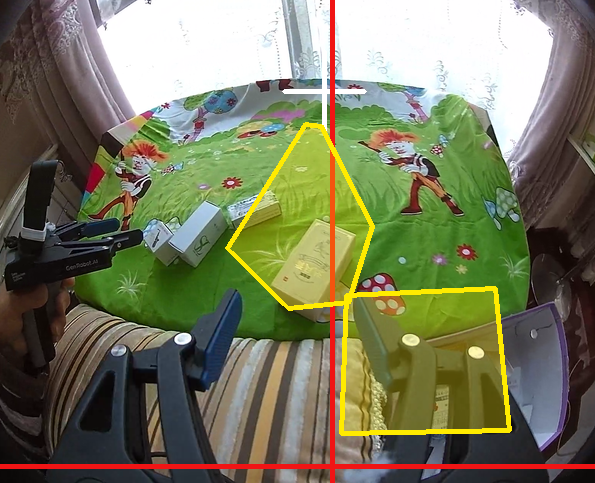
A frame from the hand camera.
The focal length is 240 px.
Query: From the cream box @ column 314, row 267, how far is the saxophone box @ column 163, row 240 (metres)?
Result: 0.21 meters
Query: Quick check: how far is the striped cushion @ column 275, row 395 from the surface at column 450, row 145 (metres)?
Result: 0.51 meters
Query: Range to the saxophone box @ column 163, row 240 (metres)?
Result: 0.29 meters
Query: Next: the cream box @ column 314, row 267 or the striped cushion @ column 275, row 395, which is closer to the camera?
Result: the striped cushion
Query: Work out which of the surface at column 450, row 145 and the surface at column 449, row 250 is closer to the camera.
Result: the surface at column 449, row 250
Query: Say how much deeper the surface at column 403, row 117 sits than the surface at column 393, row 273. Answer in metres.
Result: 0.20 meters
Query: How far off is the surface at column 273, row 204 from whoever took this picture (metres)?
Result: 0.33 meters
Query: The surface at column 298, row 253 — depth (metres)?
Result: 0.25 meters
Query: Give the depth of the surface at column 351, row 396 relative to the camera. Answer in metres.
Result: 0.16 meters
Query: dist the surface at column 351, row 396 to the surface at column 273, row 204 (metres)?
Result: 0.26 meters
